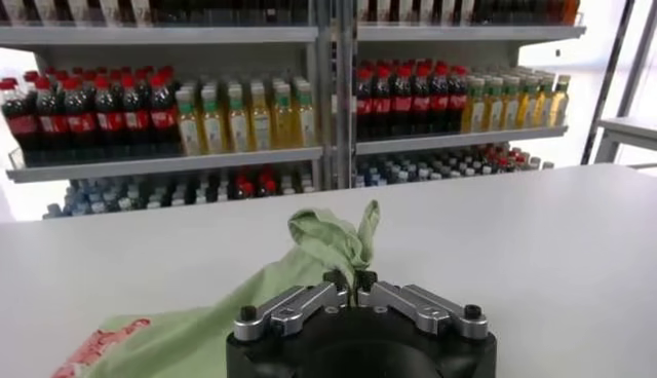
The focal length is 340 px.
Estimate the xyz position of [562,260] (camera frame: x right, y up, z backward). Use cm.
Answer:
(28.8, -8.1, -41.4)

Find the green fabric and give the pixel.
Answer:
(334, 241)

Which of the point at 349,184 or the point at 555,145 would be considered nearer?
the point at 349,184

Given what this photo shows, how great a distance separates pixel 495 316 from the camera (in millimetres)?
329

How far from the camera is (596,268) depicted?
398mm

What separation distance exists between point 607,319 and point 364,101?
906 mm

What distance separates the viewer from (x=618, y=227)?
48.5 centimetres

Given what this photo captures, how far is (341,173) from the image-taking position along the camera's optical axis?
41.39 inches

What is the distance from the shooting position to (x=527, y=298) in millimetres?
354

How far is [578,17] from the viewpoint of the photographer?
123.5 cm

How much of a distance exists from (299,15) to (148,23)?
1.392ft

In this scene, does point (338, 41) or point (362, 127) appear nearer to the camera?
point (338, 41)

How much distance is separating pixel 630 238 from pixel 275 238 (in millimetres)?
487

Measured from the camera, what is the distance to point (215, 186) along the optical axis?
121.9 centimetres

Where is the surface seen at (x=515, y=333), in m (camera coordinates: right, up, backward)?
(0.173, -0.128, -0.311)

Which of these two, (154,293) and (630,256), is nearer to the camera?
(154,293)

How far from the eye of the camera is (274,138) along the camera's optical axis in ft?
3.604

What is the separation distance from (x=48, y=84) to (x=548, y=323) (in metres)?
1.242
